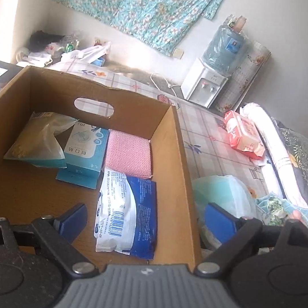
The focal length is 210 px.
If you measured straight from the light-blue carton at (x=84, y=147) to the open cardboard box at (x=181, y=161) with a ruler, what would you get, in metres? ~0.176 metres.
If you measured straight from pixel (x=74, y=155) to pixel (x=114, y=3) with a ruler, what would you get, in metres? ~1.670 metres.
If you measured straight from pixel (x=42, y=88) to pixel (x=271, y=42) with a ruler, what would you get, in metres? ~2.062 metres.
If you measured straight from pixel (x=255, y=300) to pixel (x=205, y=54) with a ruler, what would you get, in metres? ~1.897 metres.
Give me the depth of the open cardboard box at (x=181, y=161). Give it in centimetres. ~29.6 centimetres.
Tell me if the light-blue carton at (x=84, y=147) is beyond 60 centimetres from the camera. No.
